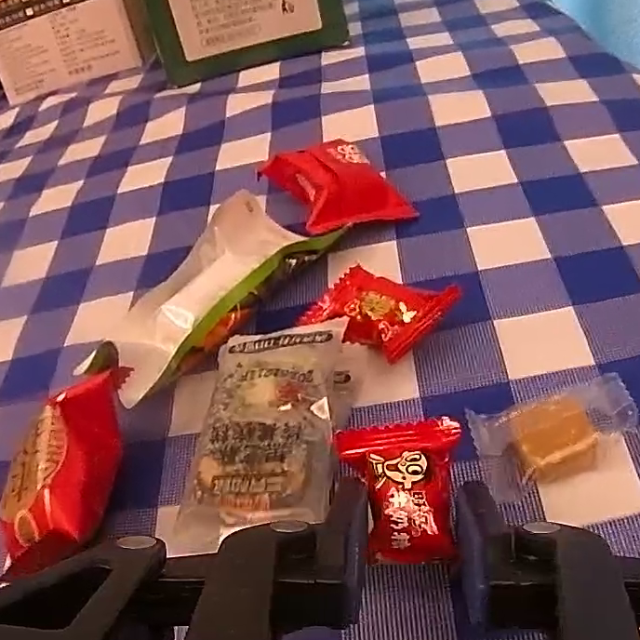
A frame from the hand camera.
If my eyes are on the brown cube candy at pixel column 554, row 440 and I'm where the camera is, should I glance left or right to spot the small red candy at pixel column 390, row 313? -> left
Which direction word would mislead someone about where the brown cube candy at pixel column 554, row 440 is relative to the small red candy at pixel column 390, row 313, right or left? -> left
